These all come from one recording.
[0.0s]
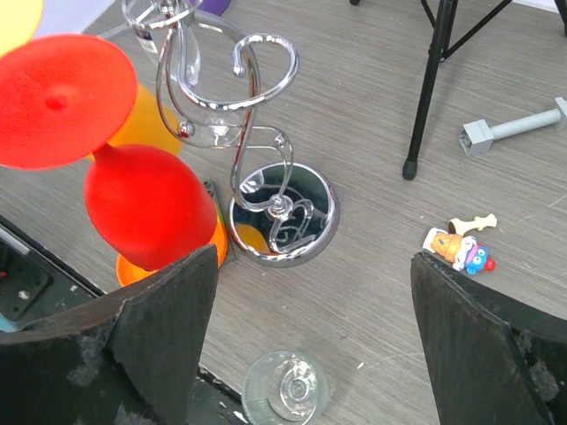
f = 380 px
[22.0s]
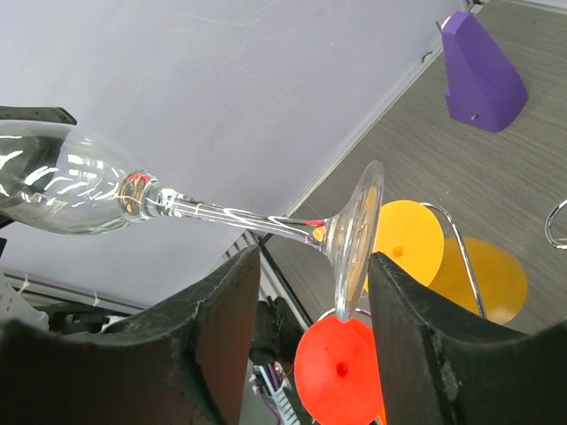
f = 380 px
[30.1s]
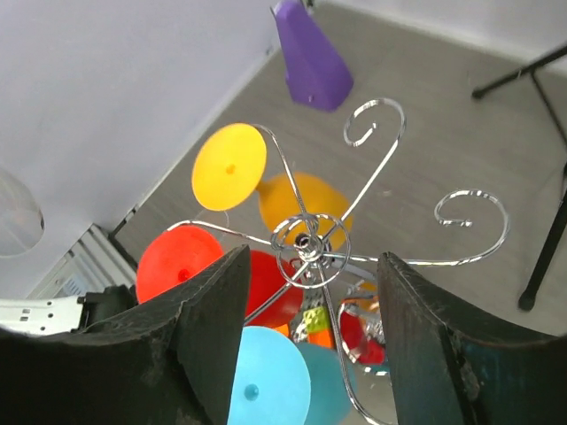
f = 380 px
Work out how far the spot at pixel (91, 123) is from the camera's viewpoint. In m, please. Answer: 0.768
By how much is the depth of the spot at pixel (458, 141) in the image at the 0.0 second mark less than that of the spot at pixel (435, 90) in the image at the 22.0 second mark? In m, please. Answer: 0.233
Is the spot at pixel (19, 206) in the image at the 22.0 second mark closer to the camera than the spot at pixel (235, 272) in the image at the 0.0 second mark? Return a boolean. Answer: True
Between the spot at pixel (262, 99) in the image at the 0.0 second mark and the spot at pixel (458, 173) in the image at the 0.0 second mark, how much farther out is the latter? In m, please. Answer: 0.321
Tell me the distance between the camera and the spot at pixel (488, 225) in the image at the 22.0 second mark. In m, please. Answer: 0.564
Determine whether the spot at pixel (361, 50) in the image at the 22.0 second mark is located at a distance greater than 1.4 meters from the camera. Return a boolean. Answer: False
